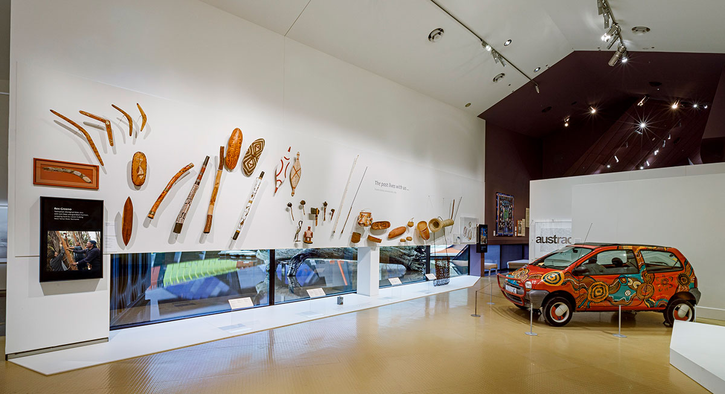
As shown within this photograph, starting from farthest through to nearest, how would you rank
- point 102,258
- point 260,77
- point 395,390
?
1. point 260,77
2. point 102,258
3. point 395,390

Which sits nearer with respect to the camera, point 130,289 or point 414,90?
point 130,289

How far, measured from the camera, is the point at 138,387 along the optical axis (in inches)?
125

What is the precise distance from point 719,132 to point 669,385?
19.7ft

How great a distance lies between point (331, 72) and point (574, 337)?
571 centimetres

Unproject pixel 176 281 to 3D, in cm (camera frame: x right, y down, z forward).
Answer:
(-259, 117, 521)

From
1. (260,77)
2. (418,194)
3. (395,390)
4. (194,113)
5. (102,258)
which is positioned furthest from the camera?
(418,194)

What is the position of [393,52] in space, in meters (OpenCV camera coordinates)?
(0.58, -2.77, 7.18)

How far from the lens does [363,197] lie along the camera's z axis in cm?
715

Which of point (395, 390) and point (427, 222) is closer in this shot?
point (395, 390)

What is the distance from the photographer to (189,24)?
514cm

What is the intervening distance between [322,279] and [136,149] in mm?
3924

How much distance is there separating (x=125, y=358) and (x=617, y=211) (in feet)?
28.1

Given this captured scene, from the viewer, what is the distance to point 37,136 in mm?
3871

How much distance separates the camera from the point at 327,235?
6500 mm

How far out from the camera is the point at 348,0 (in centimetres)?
579

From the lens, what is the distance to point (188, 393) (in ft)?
10.2

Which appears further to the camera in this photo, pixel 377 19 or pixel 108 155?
pixel 377 19

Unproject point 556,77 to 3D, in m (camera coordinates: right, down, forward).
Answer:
(4.97, -3.07, 9.60)

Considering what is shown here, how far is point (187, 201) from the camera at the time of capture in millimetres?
4797

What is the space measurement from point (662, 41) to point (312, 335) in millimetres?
7693

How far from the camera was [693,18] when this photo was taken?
18.3 feet

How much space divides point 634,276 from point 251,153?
578 cm
